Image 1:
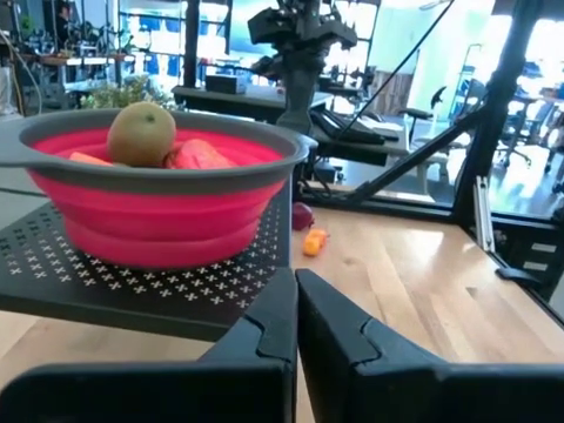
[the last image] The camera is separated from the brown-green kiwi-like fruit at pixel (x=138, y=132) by 11 inches.
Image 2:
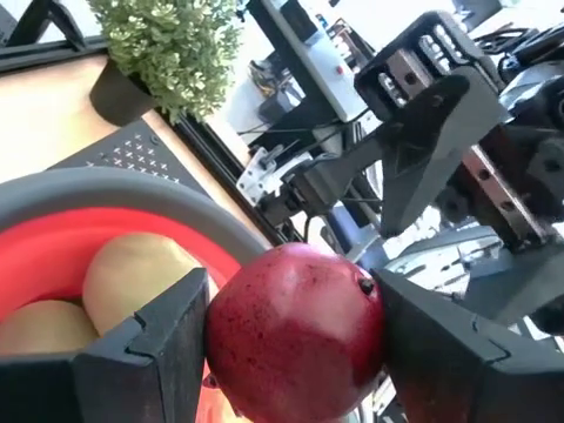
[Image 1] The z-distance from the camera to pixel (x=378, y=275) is 22 inches.
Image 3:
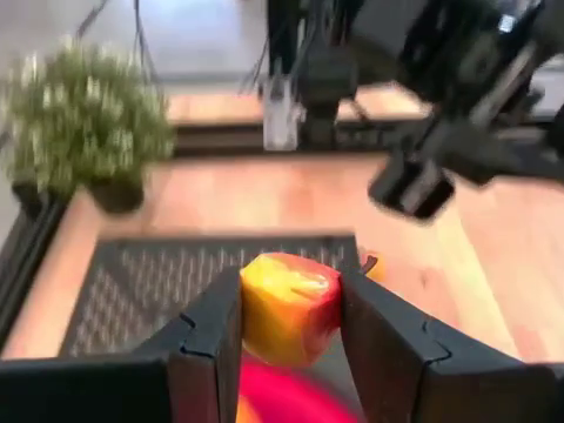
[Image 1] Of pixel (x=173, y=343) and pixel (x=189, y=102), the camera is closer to pixel (x=173, y=343).
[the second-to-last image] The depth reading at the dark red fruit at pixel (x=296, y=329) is 3 inches.
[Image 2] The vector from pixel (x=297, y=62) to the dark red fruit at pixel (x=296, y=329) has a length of 40 inches.
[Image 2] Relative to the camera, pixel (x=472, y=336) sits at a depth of 3 inches.
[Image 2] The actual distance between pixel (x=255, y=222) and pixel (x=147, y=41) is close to 14 inches.
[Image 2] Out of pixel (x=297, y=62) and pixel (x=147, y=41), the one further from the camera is pixel (x=297, y=62).
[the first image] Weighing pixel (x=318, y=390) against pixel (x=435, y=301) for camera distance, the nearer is pixel (x=318, y=390).
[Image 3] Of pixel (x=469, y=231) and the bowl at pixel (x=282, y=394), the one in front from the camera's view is the bowl at pixel (x=282, y=394).
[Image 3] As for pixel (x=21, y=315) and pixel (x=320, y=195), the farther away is pixel (x=320, y=195).
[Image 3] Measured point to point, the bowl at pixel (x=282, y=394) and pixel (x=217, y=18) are 121 inches apart.
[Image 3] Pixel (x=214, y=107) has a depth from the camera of 26 inches.
